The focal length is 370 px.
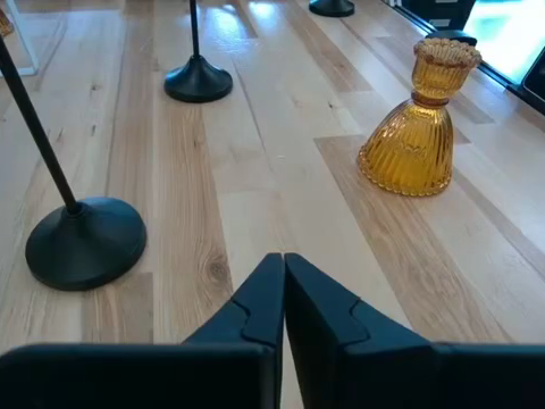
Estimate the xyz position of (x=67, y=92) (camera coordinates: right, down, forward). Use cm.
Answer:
(-20.9, -11.4, 36.1)

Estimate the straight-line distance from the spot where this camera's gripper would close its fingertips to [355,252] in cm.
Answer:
13.8

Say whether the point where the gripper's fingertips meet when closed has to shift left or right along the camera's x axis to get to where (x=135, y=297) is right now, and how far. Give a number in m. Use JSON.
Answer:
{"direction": "left", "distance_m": 0.081}

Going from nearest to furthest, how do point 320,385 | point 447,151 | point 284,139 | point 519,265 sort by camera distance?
point 320,385, point 519,265, point 447,151, point 284,139

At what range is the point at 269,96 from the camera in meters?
0.38

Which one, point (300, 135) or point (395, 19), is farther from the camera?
point (395, 19)

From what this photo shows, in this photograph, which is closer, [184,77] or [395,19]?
[184,77]

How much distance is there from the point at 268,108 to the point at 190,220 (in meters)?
0.16

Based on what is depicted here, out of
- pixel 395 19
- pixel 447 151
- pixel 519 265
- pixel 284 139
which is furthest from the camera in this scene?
pixel 395 19

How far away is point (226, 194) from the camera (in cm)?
26.8

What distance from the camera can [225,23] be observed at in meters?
0.52

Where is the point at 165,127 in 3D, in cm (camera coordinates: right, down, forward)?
(-9.7, -6.9, 32.6)

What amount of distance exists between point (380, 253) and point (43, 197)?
0.24m

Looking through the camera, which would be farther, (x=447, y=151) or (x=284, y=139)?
(x=284, y=139)

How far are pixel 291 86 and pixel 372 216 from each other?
0.19m

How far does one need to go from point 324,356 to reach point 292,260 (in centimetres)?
3.6

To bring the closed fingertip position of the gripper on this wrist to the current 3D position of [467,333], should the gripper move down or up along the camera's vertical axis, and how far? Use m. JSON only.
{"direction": "down", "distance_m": 0.050}

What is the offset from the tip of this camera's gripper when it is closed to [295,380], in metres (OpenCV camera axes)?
(0.008, 0.065, 0.069)

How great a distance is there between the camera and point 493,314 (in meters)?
0.21

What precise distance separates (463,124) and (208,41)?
1.034 feet

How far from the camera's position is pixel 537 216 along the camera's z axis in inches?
10.70

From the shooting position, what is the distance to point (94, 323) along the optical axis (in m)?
0.19

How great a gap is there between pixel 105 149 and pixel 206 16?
1.101 feet

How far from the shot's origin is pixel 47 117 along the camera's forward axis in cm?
32.7

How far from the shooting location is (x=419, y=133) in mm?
261

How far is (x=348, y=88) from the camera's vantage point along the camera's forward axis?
15.63 inches

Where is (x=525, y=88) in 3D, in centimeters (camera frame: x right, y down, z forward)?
(25.9, -11.9, 39.1)
